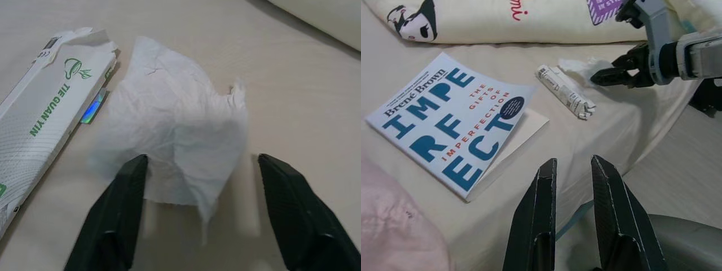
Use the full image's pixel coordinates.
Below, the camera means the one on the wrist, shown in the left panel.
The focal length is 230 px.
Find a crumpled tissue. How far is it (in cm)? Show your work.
Position in the image: (175, 142)
Edges: (109, 101), (236, 162)
Apparent span = √((236 - 109)² + (162 - 101)²) = 141 px
True span ≈ 6.9 cm
Distance from the camera = focal length × true span / apparent span = 230 × 6.9 / 141 = 11.3 cm
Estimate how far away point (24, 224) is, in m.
0.097
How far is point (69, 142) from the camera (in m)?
0.113
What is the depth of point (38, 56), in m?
0.120
